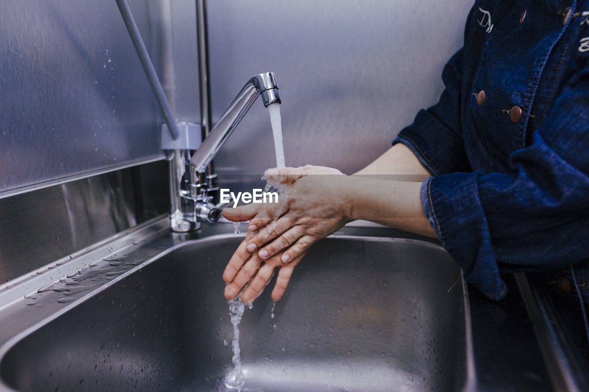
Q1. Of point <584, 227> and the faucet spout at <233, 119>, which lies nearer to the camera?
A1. point <584, 227>

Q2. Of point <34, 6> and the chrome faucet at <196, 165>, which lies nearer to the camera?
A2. point <34, 6>

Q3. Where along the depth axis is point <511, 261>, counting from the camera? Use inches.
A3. 21.1 in

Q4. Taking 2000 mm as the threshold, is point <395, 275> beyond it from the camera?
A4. no

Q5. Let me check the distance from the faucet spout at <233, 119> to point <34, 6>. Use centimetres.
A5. 29.0 cm

